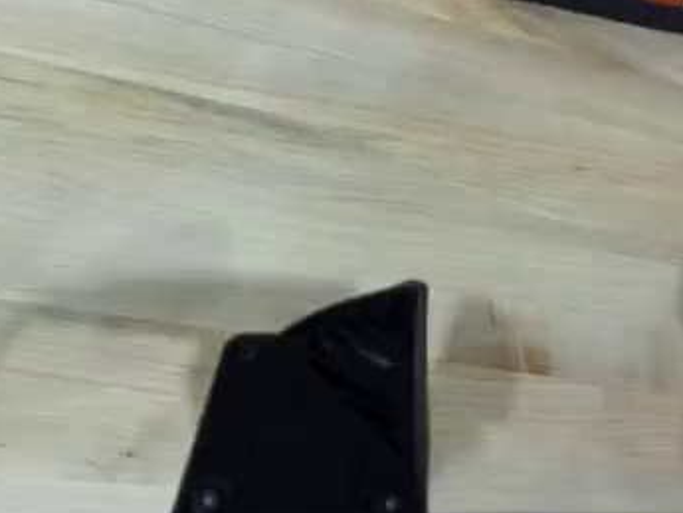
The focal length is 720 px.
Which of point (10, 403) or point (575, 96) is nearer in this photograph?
point (10, 403)

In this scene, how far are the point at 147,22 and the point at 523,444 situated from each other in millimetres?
351

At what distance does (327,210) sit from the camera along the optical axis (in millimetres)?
456

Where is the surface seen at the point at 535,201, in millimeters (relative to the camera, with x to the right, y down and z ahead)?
(133, -38, 482)

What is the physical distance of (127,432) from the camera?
41.8 centimetres

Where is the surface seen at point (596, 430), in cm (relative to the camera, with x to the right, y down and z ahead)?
(17.1, 11.7, 46.6)

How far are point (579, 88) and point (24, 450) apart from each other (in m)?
0.416

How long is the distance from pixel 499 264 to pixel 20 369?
11.36 inches

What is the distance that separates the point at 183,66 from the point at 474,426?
0.286m

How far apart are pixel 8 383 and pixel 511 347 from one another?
29.4 centimetres

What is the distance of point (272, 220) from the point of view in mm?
449

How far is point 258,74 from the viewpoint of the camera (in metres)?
0.461

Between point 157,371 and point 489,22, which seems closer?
point 157,371

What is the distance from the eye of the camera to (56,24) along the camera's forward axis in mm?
444

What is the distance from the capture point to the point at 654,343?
1.581 ft

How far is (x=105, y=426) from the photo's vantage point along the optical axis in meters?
0.417

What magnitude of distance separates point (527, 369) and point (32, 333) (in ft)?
0.968

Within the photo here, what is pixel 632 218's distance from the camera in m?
0.493

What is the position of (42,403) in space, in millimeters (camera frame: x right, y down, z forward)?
(-161, 80, 413)

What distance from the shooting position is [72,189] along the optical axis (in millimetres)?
432
